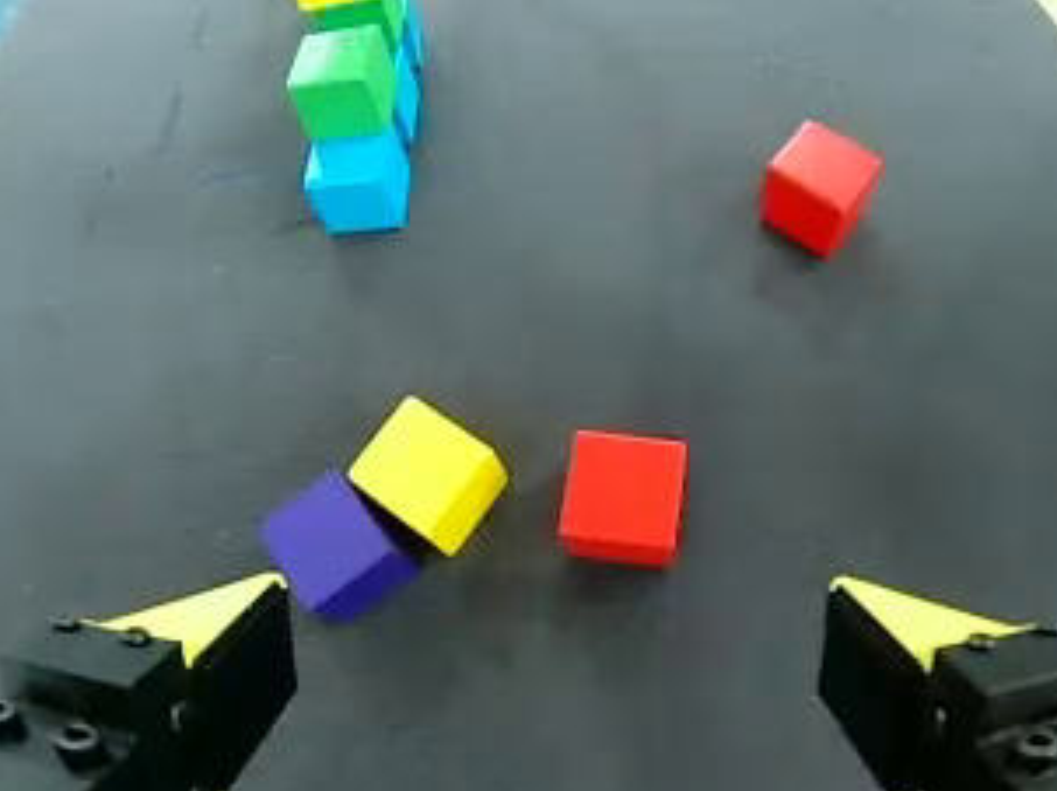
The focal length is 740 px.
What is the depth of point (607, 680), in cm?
19.1
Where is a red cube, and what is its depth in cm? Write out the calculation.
Location: (624, 495)
Edge pixels: (566, 494), (684, 506)
Size in the image = √((684 − 566)² + (506 − 494)²) = 119 px
True size ≈ 3.1 cm
Depth = focal length × true size ÷ size in the image = 740 × 3.1 ÷ 119 = 19.3 cm
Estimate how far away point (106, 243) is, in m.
0.291
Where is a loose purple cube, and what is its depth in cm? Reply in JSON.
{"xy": [337, 540], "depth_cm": 18.8}
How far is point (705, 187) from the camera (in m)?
0.270
